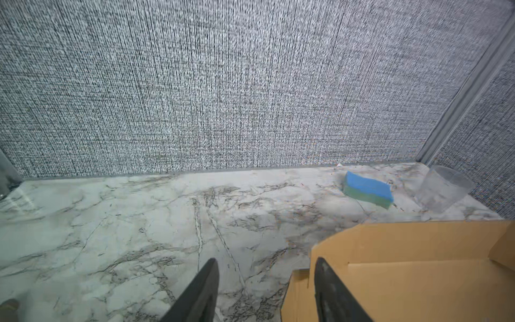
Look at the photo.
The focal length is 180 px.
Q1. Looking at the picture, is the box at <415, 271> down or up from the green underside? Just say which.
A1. down

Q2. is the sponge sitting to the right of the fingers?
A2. Yes

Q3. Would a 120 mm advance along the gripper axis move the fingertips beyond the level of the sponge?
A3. No

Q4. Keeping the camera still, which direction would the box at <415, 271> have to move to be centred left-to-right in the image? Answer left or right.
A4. left

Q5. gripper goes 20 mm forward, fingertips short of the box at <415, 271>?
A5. Yes

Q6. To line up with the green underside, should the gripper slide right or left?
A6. right

